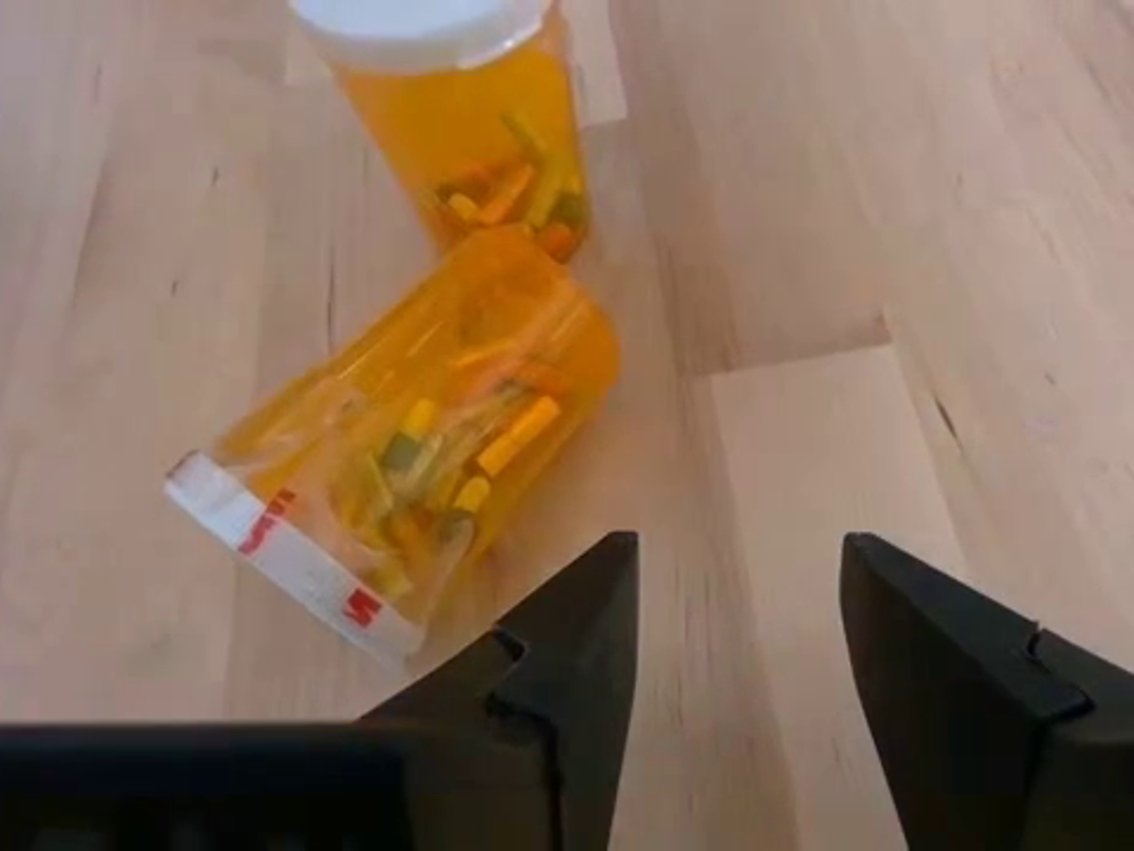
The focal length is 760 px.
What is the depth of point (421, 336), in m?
0.124
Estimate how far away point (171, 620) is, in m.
0.138
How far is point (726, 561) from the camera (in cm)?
13.8
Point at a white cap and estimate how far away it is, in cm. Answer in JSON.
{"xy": [395, 36], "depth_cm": 11.6}
